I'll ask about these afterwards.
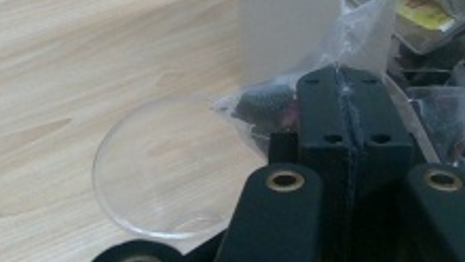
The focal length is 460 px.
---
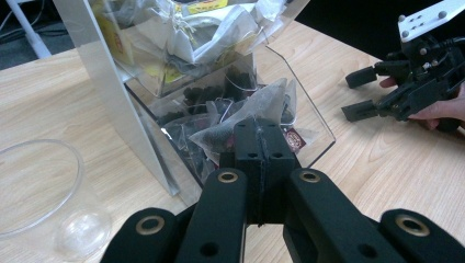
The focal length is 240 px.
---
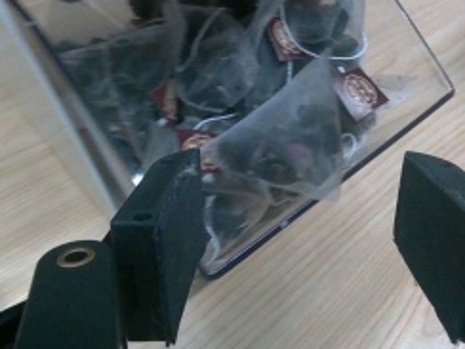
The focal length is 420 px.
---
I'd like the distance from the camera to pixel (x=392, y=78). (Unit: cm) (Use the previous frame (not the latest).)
34.4 centimetres.

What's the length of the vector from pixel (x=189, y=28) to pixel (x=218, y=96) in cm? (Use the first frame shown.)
8.2 centimetres.

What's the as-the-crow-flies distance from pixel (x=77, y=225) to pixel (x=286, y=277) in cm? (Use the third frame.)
10.9 centimetres.

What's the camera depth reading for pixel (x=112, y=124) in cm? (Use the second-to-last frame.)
29.9 centimetres.

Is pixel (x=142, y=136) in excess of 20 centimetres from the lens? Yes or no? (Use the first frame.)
Yes.

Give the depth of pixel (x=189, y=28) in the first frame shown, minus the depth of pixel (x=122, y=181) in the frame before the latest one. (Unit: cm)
13.1 centimetres.

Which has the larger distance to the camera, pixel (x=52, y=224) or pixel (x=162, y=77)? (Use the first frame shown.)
Pixel (x=162, y=77).

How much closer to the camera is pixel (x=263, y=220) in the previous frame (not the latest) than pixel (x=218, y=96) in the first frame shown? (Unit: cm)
25.1 centimetres.

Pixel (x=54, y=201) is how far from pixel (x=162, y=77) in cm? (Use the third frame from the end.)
11.5 centimetres.

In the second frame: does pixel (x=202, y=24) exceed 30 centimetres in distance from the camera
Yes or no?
No.

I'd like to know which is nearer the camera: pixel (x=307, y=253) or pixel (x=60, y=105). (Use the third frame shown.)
Pixel (x=60, y=105).

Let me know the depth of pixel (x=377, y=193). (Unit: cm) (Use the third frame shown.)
22.4 centimetres.

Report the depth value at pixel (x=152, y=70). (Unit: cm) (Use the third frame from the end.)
35.7 centimetres.

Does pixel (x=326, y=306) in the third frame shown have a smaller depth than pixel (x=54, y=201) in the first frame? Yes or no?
Yes.

